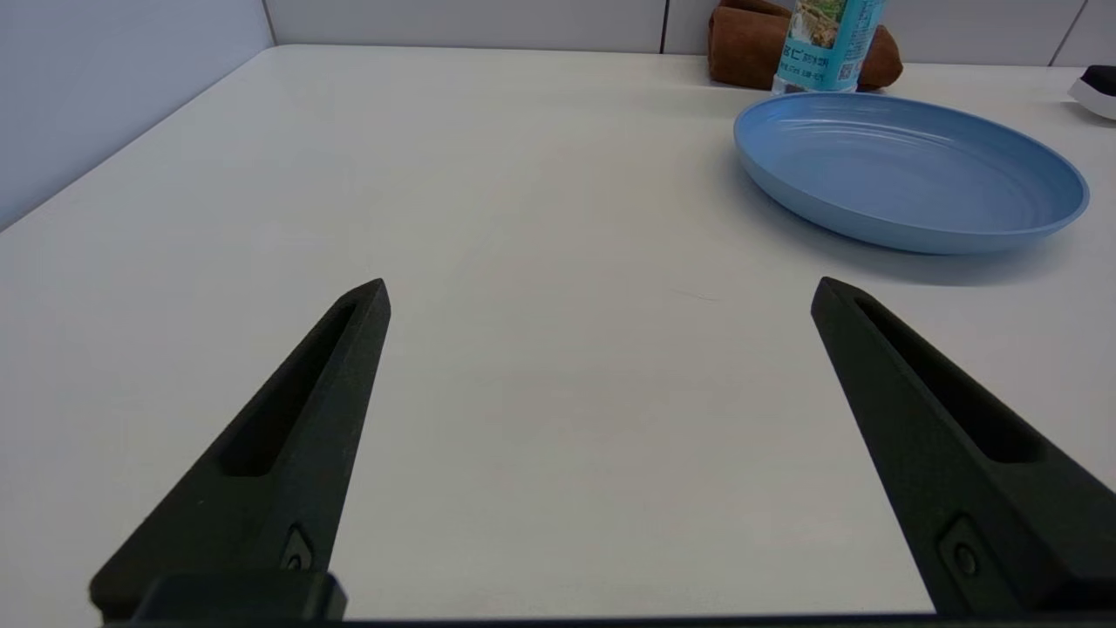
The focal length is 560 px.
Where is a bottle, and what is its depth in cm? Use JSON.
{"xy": [831, 31], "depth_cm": 42.8}
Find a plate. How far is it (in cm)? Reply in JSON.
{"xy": [916, 177], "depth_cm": 38.2}
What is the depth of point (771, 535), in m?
0.19
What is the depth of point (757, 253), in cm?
31.4
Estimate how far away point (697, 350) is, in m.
0.26
